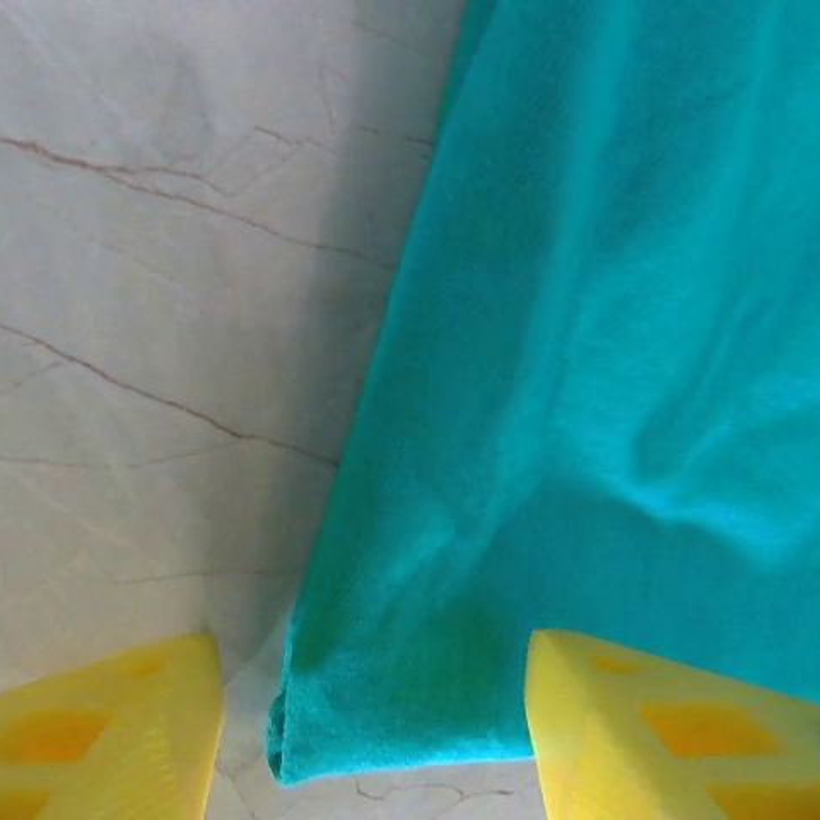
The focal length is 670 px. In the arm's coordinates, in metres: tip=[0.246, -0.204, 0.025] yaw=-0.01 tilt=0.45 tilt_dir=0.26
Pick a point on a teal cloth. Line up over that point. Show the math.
Teal cloth: pixel (641, 414)
Going straight down, the gripper lands at: (371, 663)
Error right in the image ≈ 0.042 m
Error up in the image ≈ 0.031 m
Image right, in the arm's axes = (cos(yaw), sin(yaw)) = (cos(-0.01), sin(-0.01)) = (1.000, -0.010)
Image up, in the arm's axes = (-sin(yaw), cos(yaw)) = (0.010, 1.000)
Move = error right × image right + error up × image up = 0.042 × (1.000, -0.010) + 0.031 × (0.010, 1.000) = (0.042, 0.031) m
New position = tip + move = (0.246, -0.204) + (0.042, 0.031) = (0.288, -0.173) m
Distance to move = √(0.042² + 0.031²) = 0.052 m
Lined up before moving (within 0.02 m)? 0.052 ≥ 0.02, so no
